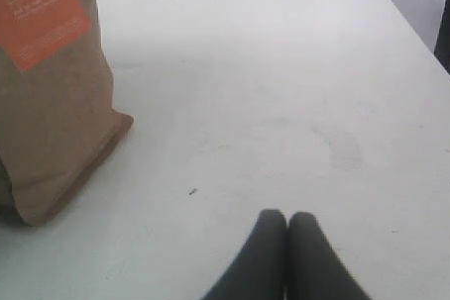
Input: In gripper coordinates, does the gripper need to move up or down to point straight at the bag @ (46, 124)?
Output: Down.
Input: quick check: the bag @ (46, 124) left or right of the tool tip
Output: Left.
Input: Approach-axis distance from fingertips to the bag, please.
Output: About 18.3 cm.
